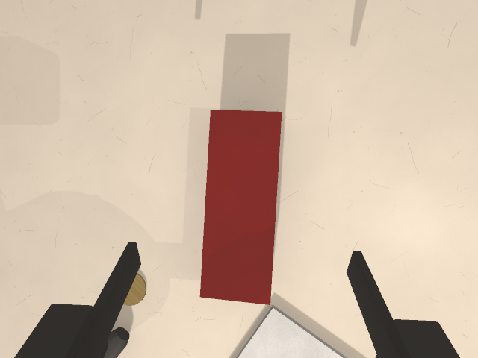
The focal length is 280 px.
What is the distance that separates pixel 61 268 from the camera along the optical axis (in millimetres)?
211

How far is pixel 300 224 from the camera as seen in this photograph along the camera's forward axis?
19.0 centimetres

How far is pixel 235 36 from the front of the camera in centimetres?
19.4

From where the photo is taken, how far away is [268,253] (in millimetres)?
164

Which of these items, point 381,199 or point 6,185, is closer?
point 381,199

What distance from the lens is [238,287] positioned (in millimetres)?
166

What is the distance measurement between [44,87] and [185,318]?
0.670 feet

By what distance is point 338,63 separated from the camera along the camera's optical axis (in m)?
0.186

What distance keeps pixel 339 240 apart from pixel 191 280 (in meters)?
0.108

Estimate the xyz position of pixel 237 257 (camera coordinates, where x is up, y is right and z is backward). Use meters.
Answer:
(-0.047, -0.001, -0.166)

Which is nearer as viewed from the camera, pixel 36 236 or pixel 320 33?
pixel 320 33

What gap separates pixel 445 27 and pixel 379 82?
2.09 inches

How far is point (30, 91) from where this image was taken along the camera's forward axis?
0.699 feet

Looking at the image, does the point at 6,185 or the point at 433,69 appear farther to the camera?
the point at 6,185

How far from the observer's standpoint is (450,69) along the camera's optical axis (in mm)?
178

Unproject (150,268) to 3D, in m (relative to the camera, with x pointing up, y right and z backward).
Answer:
(-0.065, -0.065, -0.202)

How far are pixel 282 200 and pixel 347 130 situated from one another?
0.064 m

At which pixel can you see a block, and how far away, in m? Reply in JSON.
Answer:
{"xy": [241, 205], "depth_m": 0.166}

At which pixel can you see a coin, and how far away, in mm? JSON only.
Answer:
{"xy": [136, 291], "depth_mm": 202}
